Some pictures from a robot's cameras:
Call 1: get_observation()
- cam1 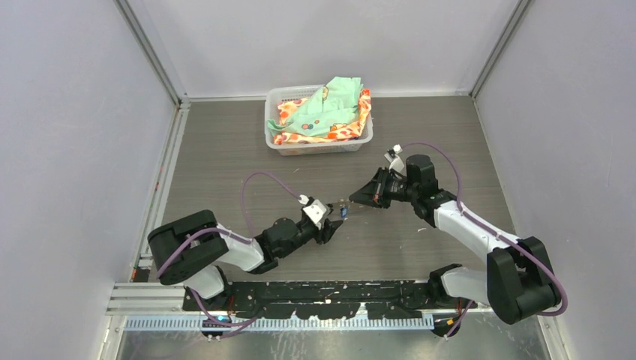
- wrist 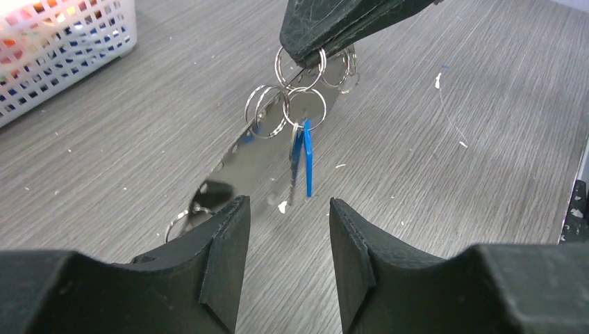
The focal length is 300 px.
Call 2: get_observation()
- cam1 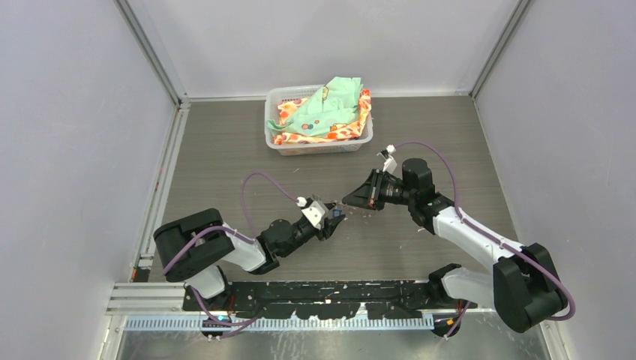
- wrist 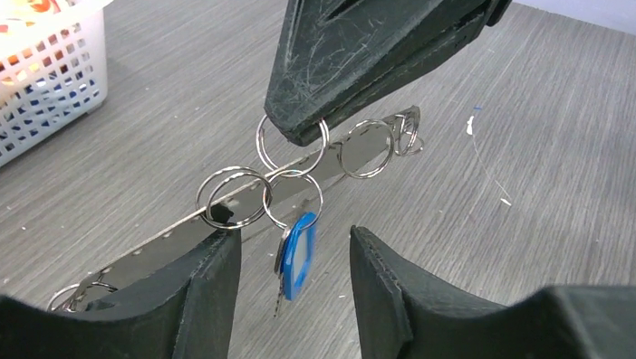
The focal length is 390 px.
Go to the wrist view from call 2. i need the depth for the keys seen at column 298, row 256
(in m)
Around 0.120 meters
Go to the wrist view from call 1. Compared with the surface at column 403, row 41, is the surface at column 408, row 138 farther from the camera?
No
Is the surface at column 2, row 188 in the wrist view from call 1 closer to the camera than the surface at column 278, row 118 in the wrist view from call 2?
No
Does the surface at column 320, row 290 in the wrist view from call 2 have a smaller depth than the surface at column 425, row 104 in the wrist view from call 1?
Yes
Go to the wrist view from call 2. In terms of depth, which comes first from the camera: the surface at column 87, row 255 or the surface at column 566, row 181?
The surface at column 87, row 255
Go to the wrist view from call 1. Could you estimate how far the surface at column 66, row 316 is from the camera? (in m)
Around 0.034 meters
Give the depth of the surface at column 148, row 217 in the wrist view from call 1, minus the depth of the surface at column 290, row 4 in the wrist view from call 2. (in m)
0.113 meters
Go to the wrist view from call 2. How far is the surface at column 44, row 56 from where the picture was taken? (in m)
Around 0.277 meters
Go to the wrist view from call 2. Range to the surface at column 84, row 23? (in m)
Around 0.294 meters
